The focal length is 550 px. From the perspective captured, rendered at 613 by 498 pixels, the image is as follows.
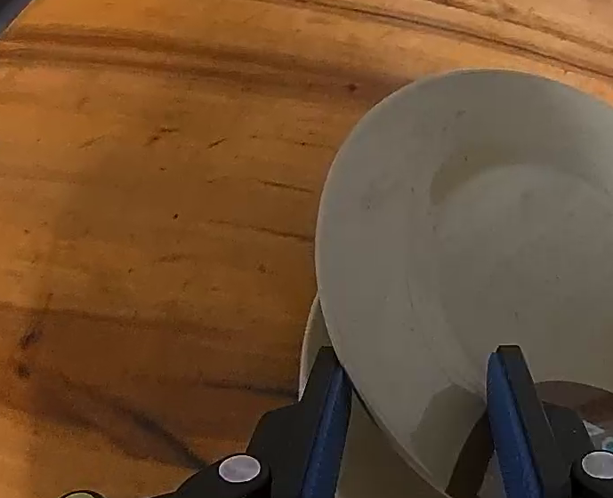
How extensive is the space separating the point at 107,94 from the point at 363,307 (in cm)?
17.0

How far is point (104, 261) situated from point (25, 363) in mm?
46

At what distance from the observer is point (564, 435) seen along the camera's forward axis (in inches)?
3.29

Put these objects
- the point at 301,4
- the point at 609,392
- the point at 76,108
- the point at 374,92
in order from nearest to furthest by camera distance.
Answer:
the point at 609,392, the point at 76,108, the point at 374,92, the point at 301,4

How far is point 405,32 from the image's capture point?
277 millimetres

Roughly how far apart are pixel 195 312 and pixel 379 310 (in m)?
0.078

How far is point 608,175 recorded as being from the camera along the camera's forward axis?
0.540ft

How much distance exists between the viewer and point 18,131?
0.704ft

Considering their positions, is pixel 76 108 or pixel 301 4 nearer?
pixel 76 108

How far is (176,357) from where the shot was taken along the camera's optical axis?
0.171 meters

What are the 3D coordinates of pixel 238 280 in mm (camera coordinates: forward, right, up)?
(188, -23, -11)

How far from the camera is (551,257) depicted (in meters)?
0.151

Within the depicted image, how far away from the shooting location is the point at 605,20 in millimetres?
326

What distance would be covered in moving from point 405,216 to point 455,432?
2.23 inches

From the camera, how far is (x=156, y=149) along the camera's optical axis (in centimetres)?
21.5

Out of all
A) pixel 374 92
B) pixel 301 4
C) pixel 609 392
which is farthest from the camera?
pixel 301 4

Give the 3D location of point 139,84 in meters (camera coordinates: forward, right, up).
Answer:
(0.235, -0.079, 0.073)

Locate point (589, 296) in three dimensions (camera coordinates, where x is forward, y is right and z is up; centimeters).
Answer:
(14.7, 8.3, -1.5)

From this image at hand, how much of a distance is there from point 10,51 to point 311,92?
0.163 meters

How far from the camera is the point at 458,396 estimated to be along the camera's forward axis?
0.392ft

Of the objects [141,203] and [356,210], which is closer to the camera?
[356,210]

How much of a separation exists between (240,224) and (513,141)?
10.0cm

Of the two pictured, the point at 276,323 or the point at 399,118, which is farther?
the point at 276,323
